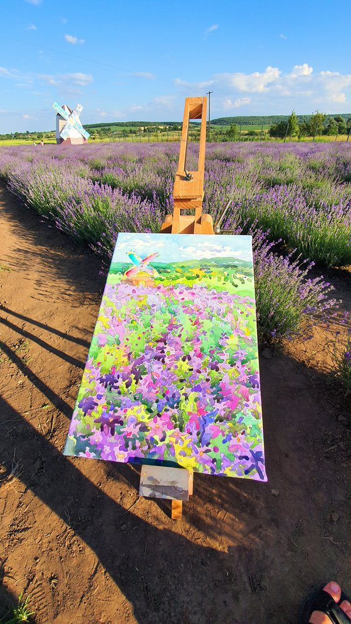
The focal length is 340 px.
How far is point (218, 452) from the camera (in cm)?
79.2
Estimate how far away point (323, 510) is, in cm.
110.0
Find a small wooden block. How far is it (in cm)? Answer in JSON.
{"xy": [164, 482], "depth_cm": 81.1}
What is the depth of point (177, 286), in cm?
100.2
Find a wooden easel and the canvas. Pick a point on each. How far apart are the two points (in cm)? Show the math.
Wooden easel: pixel (183, 225), depth ≈ 127.2 cm
Canvas: pixel (175, 359), depth ≈ 90.0 cm
Offset across the image ≈ 45.4 cm
Depth offset = 127.2 - 90.0 = 37.2 cm
Total distance = √(offset across the image² + depth offset²) = √(45.4² + 37.2²) = 58.7 cm
